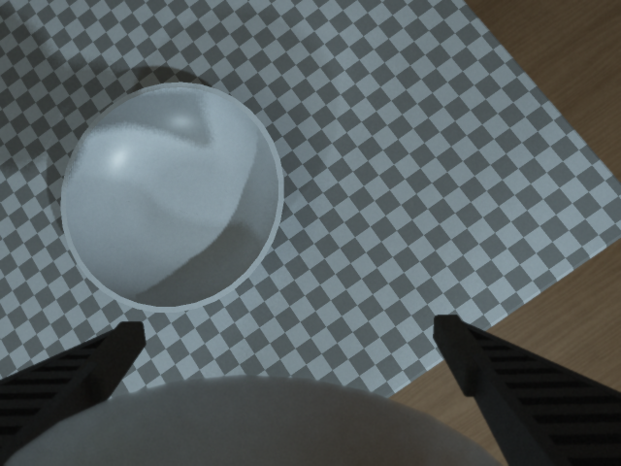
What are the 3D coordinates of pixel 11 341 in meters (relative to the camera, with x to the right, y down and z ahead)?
(-0.183, 0.066, 0.265)

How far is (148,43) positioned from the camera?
0.277 meters

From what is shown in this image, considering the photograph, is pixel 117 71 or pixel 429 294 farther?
pixel 117 71

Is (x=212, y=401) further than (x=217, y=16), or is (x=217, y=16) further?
(x=217, y=16)

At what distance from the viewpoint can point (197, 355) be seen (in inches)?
9.88

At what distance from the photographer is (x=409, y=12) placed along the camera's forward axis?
0.258 meters

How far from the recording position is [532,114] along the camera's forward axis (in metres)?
0.243

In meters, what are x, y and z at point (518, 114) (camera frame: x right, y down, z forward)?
(0.117, -0.067, 0.244)

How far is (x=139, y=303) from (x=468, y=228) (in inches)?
7.14

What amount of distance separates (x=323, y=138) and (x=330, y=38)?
0.205ft

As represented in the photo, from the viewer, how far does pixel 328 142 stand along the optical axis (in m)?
0.256

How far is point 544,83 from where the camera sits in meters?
1.101

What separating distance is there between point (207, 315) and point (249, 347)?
0.103ft

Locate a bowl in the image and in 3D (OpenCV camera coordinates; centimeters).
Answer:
(172, 197), at (-8.3, -2.1, 25.9)

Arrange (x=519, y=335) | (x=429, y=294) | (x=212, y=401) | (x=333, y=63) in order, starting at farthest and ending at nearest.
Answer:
1. (x=519, y=335)
2. (x=333, y=63)
3. (x=429, y=294)
4. (x=212, y=401)

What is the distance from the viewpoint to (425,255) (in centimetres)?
24.2

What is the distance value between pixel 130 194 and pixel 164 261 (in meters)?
0.046

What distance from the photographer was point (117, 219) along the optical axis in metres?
0.256
